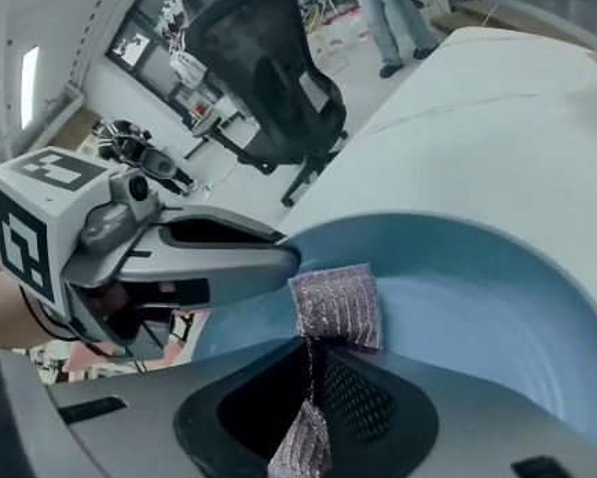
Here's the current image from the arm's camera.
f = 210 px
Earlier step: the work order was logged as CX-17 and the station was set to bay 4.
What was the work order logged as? CX-17
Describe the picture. A grey gripper holds a shiny scrubbing pad over a round basin on a white table, with an office chair and a person's legs in the background.
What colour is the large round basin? Blue
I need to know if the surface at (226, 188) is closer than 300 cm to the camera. yes
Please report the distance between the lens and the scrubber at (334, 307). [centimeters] I'd estimate 10.7 cm.
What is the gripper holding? It is holding a glittery, ribbed scrubbing pad.
